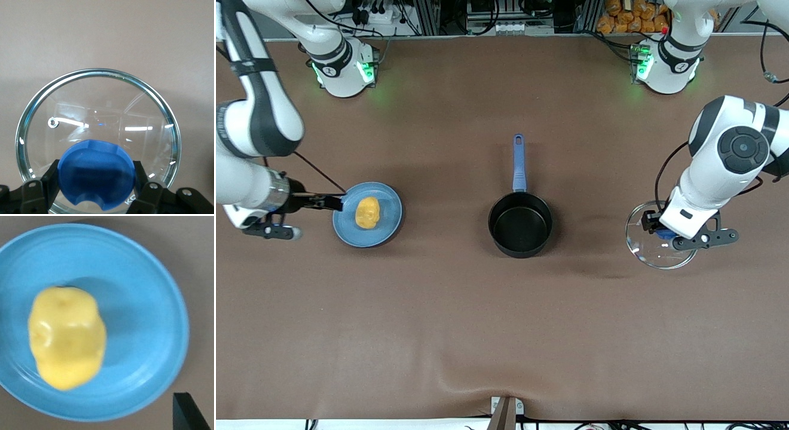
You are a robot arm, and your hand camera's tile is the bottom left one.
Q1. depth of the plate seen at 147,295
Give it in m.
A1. 0.295 m

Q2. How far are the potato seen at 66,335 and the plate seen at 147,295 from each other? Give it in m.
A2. 0.079 m

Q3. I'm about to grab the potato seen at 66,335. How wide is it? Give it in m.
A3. 0.066 m

